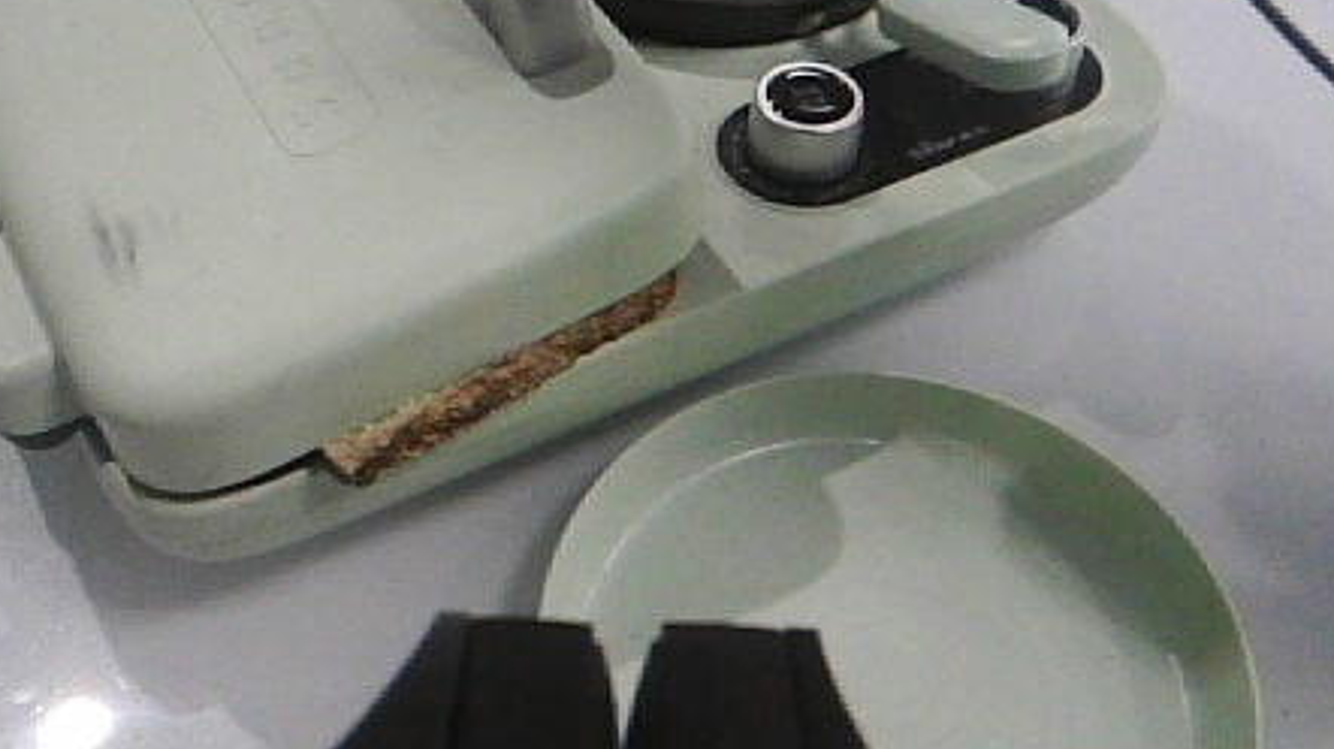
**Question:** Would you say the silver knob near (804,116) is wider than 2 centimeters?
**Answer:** Yep.

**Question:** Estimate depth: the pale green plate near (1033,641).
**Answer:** 40.5 centimeters.

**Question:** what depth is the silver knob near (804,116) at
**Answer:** 43.1 centimeters.

